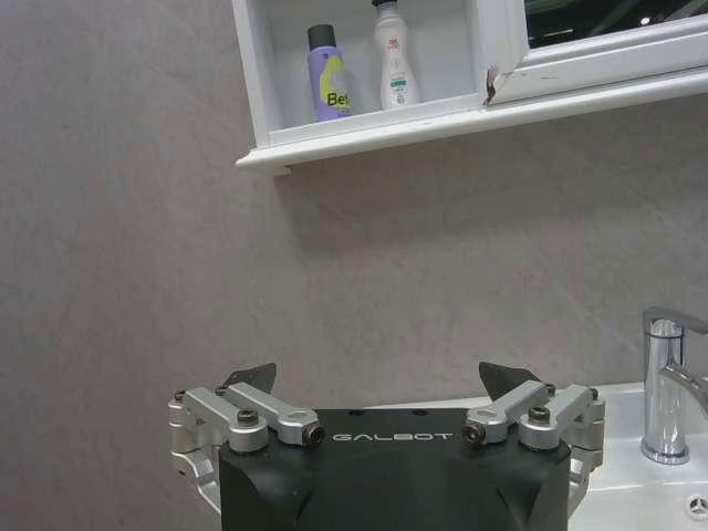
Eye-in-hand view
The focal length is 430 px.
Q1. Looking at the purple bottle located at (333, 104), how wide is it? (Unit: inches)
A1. 1.6 inches

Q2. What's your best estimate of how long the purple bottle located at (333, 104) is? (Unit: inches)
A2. 4.4 inches

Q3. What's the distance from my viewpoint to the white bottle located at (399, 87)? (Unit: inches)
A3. 21.2 inches

